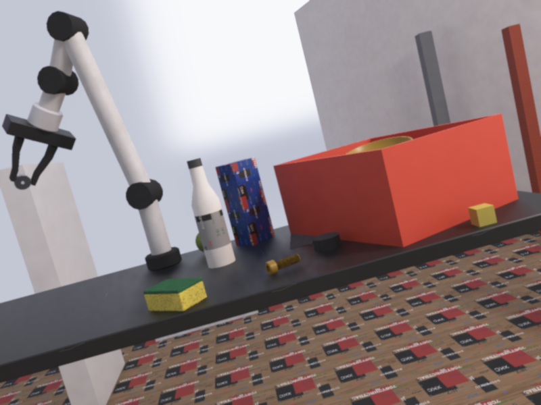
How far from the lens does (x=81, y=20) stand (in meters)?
1.15

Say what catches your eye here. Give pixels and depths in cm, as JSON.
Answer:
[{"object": "bolt", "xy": [281, 264], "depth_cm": 87.2}, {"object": "sponge", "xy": [175, 294], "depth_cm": 78.9}, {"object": "bottle", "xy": [209, 219], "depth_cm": 102.0}, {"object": "gear", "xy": [25, 183], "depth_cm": 122.9}]

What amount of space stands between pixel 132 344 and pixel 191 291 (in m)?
0.12

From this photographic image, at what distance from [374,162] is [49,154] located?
2.708ft

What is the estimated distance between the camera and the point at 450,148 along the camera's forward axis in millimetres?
881

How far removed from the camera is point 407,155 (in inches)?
32.95

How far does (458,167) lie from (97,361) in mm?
2192

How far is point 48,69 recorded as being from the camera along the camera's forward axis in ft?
3.73

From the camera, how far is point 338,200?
967 mm

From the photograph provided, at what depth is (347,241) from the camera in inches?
38.26

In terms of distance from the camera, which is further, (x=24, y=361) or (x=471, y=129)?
(x=471, y=129)

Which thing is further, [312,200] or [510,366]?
[510,366]

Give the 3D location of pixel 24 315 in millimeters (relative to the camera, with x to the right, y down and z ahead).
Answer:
(-526, 242, 1050)

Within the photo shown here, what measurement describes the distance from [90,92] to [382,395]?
5.063 feet

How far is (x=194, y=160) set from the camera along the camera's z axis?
1.02 metres

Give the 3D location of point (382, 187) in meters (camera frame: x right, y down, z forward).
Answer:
(0.191, -0.026, 0.838)

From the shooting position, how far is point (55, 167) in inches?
103.90

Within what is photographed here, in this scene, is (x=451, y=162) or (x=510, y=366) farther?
(x=510, y=366)
